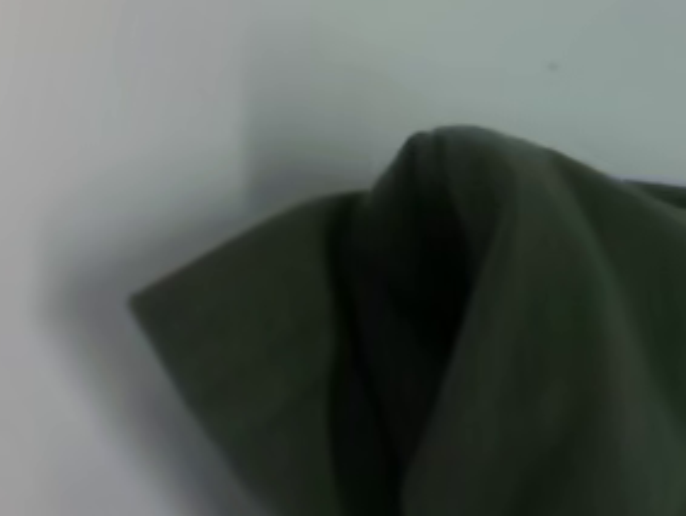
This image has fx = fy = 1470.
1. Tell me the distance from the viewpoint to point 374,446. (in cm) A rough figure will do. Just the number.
20
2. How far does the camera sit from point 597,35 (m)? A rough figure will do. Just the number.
0.25
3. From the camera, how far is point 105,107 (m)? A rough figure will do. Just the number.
0.20
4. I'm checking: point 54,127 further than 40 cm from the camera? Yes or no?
No.
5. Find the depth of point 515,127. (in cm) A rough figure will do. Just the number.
23
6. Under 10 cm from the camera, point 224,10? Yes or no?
No.
